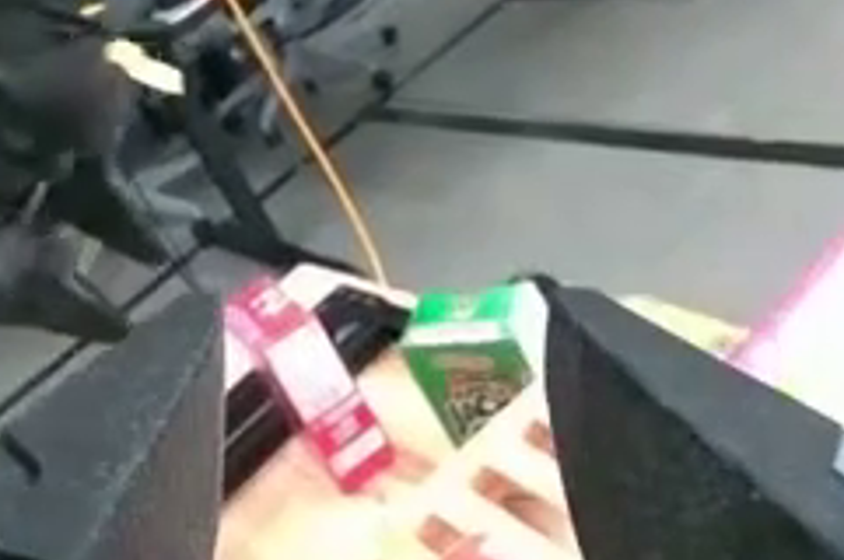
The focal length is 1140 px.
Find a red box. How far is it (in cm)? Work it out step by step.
Position in the image: (274, 330)
Endpoints: (244, 292), (380, 471)
Span in pixels = sqrt((380 - 244)^2 + (471 - 292)^2) = 225 px
Actual span ≈ 14.1 cm
Depth = focal length * actual span / span in pixels = 1140 * 14.1 / 225 = 71.4 cm
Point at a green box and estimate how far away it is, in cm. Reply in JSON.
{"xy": [474, 330], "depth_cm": 58.6}
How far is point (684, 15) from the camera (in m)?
3.113
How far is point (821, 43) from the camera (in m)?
2.633
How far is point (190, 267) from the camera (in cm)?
321.3
